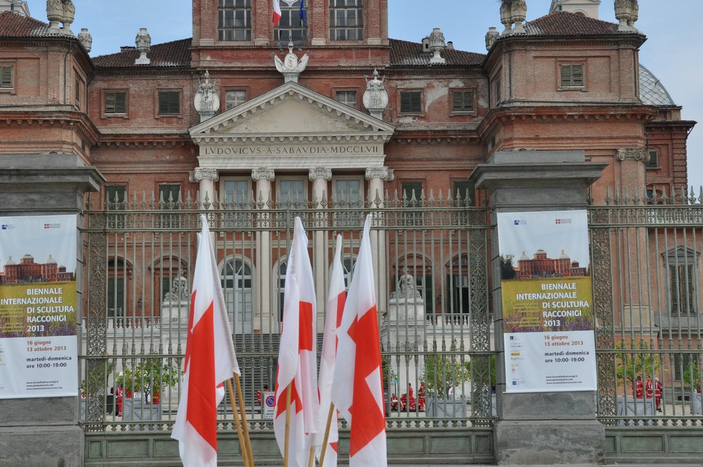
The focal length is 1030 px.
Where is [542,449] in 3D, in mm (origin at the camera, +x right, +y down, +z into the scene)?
(2437, 2760, 13259)

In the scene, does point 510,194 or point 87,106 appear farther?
point 87,106

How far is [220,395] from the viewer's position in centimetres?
823

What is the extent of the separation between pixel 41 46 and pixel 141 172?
6778 mm

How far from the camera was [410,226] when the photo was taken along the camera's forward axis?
1389 cm

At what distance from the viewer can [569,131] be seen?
137 feet

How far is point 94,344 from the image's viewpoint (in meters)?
13.6

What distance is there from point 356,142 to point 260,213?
29.0 meters

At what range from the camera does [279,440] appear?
867 centimetres

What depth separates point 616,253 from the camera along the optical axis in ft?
46.1

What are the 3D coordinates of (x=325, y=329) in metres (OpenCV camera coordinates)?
(-0.21, 0.78, 8.38)

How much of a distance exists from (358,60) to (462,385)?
3315 centimetres

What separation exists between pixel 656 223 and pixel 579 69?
97.2 ft

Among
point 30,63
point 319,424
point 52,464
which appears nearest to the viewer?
point 319,424

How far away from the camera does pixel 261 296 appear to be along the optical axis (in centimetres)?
1387

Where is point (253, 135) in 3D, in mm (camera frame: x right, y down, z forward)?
(-4018, -4031, 42198)

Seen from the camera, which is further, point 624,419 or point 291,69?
point 291,69

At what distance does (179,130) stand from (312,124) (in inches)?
240

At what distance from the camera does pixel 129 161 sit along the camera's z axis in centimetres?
4427

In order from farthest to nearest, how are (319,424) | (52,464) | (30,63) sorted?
(30,63), (52,464), (319,424)

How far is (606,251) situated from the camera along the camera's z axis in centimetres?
1380

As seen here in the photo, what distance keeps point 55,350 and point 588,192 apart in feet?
24.1

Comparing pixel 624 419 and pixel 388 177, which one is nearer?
pixel 624 419
